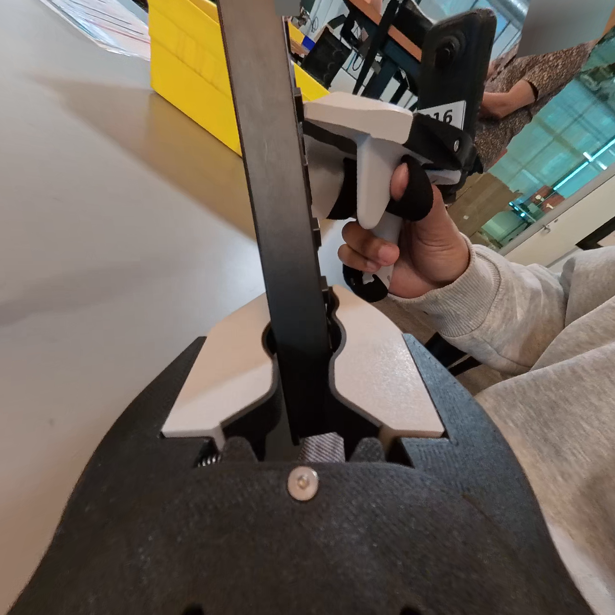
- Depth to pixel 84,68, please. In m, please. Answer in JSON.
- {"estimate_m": 0.281}
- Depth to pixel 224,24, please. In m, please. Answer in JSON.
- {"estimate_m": 0.077}
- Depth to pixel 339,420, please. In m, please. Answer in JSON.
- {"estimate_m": 0.074}
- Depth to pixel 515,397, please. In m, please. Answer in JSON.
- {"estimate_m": 0.209}
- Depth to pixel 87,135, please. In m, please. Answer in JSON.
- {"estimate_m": 0.219}
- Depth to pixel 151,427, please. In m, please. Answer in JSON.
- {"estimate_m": 0.064}
